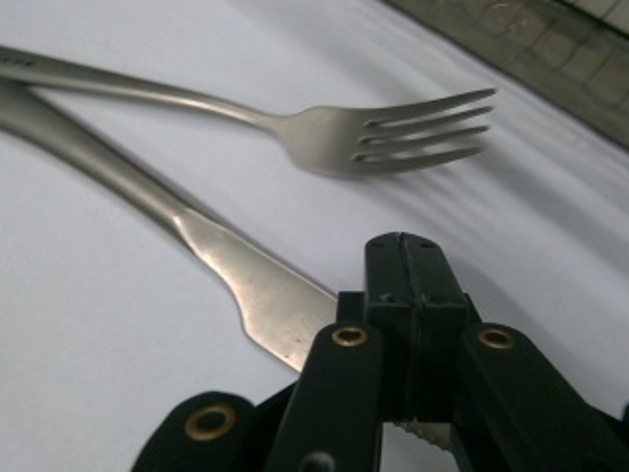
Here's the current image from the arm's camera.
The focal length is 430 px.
Input: Out of pixel (142, 354) and the matte steel fork at (234, 113), which one is the farther away? Answer in a sentence.
Output: That would be the matte steel fork at (234, 113).
Input: how far the matte steel table knife at (136, 197) from the matte steel fork at (234, 113)
Use cm. Answer in a sentence.
Output: It comes to 3.9 cm.
Input: Depth estimate for pixel (592, 229), please. Use cm. Tell me briefly.
Output: Roughly 10.5 cm.
Input: Distance of the matte steel table knife at (136, 197) from the lens in cm? Tell me briefly.
Output: Estimated at 13.3 cm.
Input: In this picture, how far from the camera is pixel (30, 445) in cm? Tell me briefly.
Output: 11.5 cm, roughly.
Input: How far is it from pixel (356, 343) over to pixel (142, 354) in cm? Tell me briefly.
Output: ~7.2 cm
Input: Please tell me whether pixel (260, 111) or pixel (356, 343) is farther from the camera. Answer in a sentence.
Output: It's pixel (260, 111).
Input: What's the depth to pixel (40, 382) in cm? Answer in a sentence.
Output: I'd estimate 12.0 cm.
